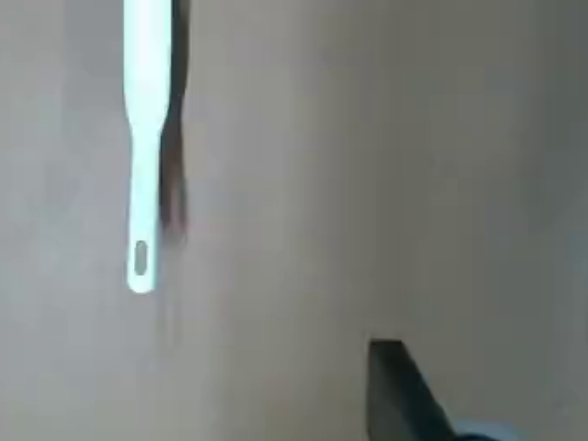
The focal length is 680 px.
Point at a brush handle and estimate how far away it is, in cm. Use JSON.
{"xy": [145, 147], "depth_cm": 56.4}
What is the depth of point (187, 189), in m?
0.617
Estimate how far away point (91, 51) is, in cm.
60.4
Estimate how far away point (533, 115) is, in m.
0.599
